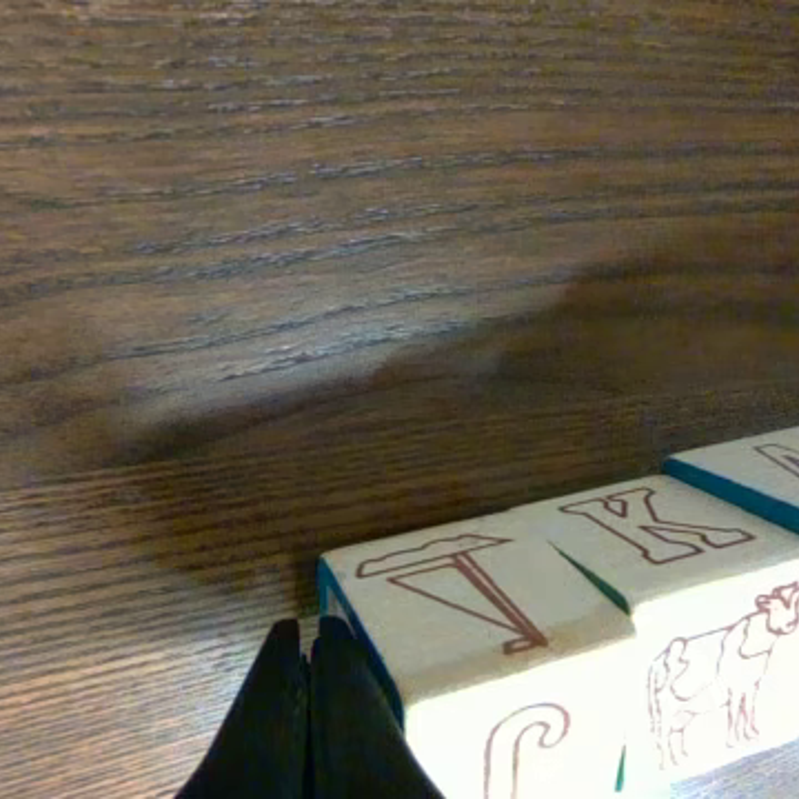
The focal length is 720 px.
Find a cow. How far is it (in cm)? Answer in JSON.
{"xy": [706, 666], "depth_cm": 9.3}
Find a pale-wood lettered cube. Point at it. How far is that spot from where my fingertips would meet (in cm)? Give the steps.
Where the fingertips would meet: at (311, 656), depth ≈ 9.5 cm
Pale-wood lettered cube: at (500, 642), depth ≈ 8.4 cm
Ahead = object depth − fingertip depth = 8.4 − 9.5 = -1.1 cm
Right of the fingertips ≈ 2.2 cm
Down from the fingertips ≈ -0.6 cm
Total distance = √(ahead² + right² + down²) = √((-1.1)² + 2.2² + (-0.6)²) = 2.5 cm
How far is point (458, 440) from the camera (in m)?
0.106
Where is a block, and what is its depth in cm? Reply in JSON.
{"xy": [706, 573], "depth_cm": 9.1}
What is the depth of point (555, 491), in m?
0.118
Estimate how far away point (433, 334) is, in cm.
9.8
